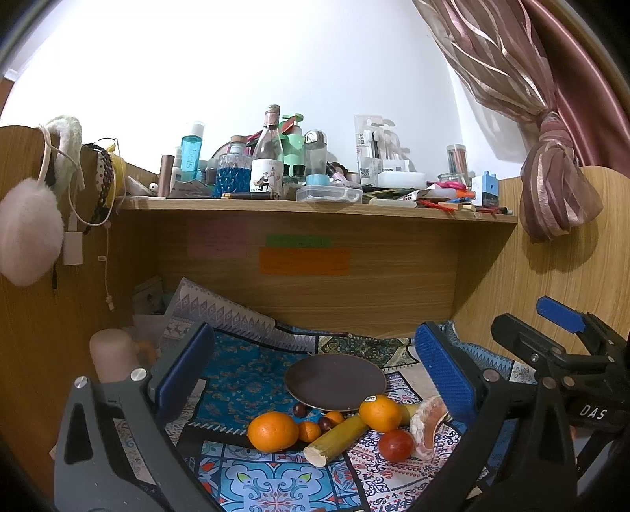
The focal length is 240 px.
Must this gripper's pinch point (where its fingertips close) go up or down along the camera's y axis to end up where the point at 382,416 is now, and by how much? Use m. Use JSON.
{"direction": "down", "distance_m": 0.176}

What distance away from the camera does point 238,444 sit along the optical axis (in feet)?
0.79

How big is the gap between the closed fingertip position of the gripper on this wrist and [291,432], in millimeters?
218

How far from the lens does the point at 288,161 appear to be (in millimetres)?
446

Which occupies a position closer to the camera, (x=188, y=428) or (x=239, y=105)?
(x=188, y=428)

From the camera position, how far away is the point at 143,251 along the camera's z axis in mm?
435

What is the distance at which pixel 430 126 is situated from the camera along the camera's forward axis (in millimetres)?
555

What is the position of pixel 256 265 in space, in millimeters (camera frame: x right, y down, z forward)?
(-133, 26, 534)

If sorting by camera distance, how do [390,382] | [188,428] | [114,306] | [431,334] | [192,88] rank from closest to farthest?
[431,334]
[188,428]
[114,306]
[390,382]
[192,88]

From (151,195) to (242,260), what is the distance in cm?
25.8

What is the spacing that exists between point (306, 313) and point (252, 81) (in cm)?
60.4

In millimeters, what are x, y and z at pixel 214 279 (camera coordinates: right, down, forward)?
(-234, 58, 526)

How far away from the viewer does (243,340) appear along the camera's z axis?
42.5 cm

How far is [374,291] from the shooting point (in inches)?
22.41

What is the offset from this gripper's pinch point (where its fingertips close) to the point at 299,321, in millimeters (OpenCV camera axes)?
(-36, 126, 428)

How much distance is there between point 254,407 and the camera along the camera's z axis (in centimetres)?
34.0

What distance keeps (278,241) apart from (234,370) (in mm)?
293

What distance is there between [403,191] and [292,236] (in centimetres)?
26.9

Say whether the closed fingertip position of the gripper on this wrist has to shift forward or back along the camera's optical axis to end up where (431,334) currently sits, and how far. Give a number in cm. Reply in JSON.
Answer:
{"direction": "back", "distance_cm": 3.9}

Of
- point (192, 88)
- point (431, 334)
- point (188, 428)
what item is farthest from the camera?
point (192, 88)

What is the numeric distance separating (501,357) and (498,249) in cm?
23.8

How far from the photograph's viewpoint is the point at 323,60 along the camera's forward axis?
505mm

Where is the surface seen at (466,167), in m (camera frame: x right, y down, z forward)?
(0.377, -0.216, 0.490)

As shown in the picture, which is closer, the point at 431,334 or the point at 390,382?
the point at 431,334

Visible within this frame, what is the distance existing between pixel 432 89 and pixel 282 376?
0.86 meters

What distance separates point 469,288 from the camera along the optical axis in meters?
0.52
